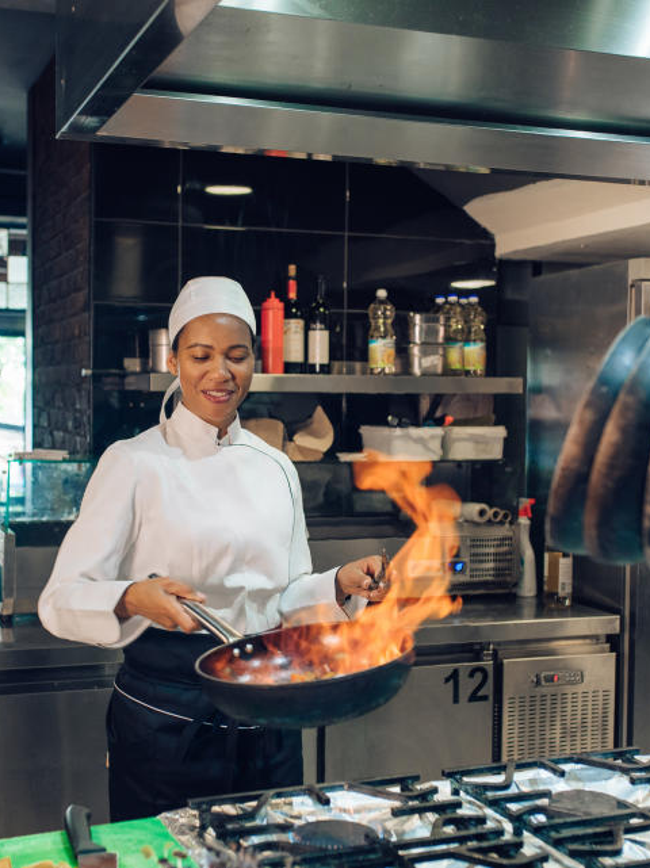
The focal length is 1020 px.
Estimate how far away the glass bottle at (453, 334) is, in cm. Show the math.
Edge pixels: (454, 294), (455, 374)
Real size ≈ 35.2 cm
Size in the image = √((455 - 454)² + (374 - 294)²) = 80 px
Distance = focal length · real size / size in the image = 1020 · 35.2 / 80 = 448.8 cm
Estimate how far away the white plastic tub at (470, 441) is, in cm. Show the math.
Edge pixels: (442, 443), (504, 443)
Real size ≈ 26.5 cm
Size in the image = 504 - 442 = 62 px
Distance = focal length · real size / size in the image = 1020 · 26.5 / 62 = 436.0 cm
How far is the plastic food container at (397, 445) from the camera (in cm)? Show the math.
Edge pixels: (362, 442), (442, 444)
Real size ≈ 33.8 cm
Size in the image = √((442 - 362)² + (444 - 442)²) = 80 px
Distance = focal length · real size / size in the image = 1020 · 33.8 / 80 = 430.9 cm
